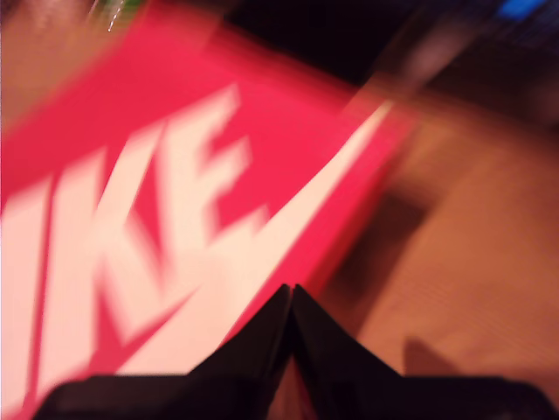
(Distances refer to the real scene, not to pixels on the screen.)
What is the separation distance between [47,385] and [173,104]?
0.563ft

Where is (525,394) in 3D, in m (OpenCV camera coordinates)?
(0.033, 0.025, 0.054)

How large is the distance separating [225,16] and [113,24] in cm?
14.5

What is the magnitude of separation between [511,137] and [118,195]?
0.337m

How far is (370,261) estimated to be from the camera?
31.6 cm

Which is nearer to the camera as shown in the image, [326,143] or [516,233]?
[326,143]

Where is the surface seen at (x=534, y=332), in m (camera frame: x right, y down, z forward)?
(0.175, 0.086, 0.280)

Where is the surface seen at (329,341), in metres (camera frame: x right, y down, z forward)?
(0.010, 0.030, 0.092)

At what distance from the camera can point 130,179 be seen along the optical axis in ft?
0.765

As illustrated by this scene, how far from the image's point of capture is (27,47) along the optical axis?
0.493 m

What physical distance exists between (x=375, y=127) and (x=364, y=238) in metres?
0.116

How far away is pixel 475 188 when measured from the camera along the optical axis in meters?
0.342

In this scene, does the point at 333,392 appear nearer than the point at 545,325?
Yes

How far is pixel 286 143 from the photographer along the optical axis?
239 mm

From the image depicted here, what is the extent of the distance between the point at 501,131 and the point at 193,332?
0.331 m

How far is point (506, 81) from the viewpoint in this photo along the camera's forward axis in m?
0.393

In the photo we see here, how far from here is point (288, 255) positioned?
20.4 cm

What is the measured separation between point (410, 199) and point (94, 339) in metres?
0.259

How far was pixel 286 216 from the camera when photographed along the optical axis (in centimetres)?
21.5

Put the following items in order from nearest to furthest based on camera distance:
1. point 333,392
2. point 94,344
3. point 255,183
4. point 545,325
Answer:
point 333,392
point 94,344
point 255,183
point 545,325

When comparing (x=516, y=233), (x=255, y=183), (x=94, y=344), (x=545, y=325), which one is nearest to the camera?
(x=94, y=344)

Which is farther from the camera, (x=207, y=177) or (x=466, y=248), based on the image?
(x=466, y=248)

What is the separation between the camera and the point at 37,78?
46.2 centimetres
